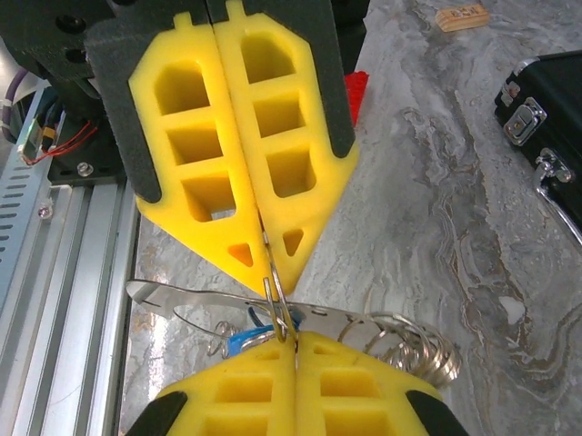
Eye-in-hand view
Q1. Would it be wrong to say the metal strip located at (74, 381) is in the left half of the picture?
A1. no

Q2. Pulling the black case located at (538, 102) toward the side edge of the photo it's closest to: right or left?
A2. right

